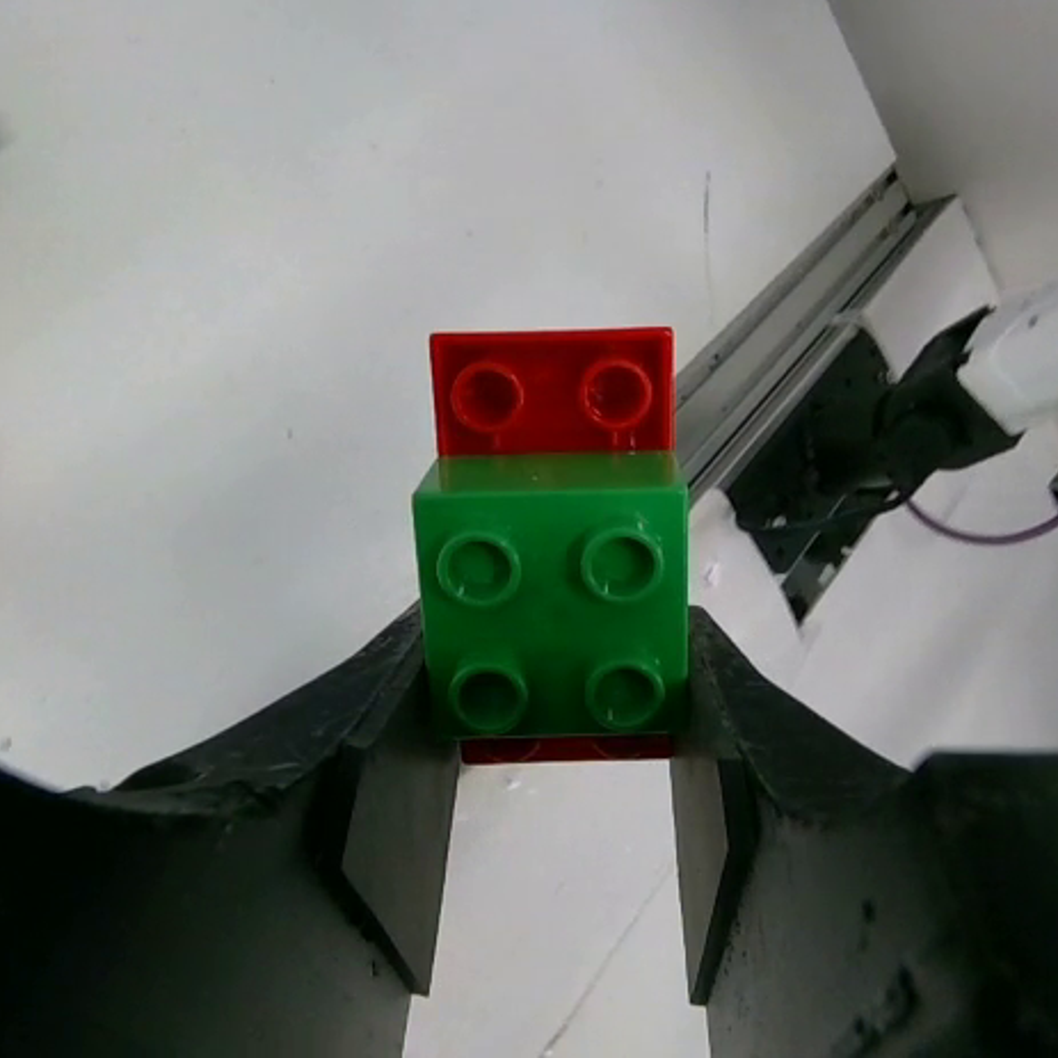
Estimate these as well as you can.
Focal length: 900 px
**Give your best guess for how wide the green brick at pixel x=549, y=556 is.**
3.3 cm

